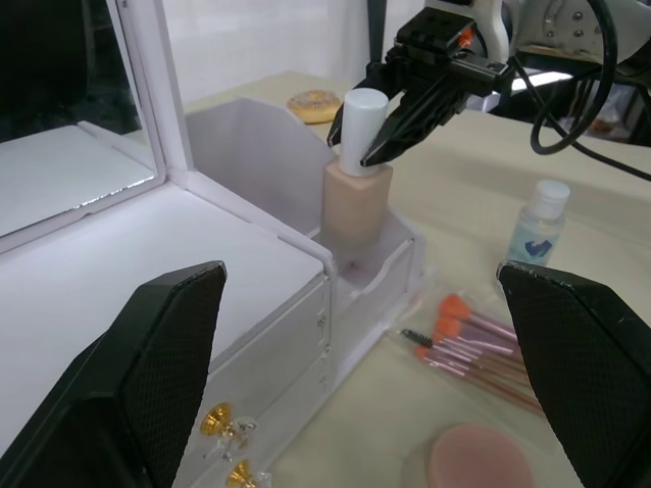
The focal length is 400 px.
### How far is point (343, 178) located from the larger bottle at (357, 199)? (in inches) Format: JSON
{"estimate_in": 0.6}

### How far are point (155, 169) and point (303, 441) from each other? (in inches) Format: JSON
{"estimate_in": 7.3}

